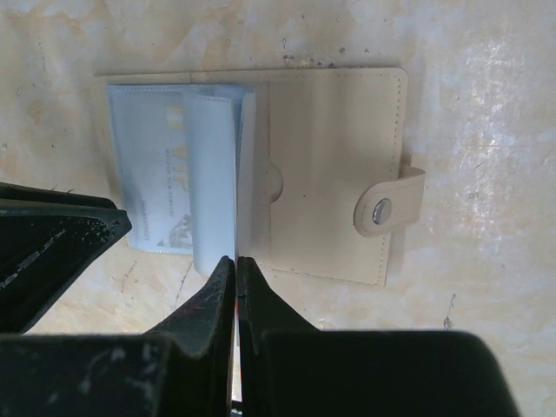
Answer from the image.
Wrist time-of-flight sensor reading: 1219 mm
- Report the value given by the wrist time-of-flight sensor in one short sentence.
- The wrist time-of-flight sensor reads 1219 mm.
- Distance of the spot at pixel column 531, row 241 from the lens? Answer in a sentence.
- In this image, the depth of the spot at pixel column 531, row 241 is roughly 177 millimeters.
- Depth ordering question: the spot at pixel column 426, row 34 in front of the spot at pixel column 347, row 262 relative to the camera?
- yep
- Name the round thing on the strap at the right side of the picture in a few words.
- A metal snap button
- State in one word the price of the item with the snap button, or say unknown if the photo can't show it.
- Unknown
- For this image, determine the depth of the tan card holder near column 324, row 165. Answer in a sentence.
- The tan card holder near column 324, row 165 sits 186 millimeters from the camera.
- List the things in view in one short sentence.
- An open beige card holder with clear plastic sleeves lies on a mottled surface, with black gripper parts in front.
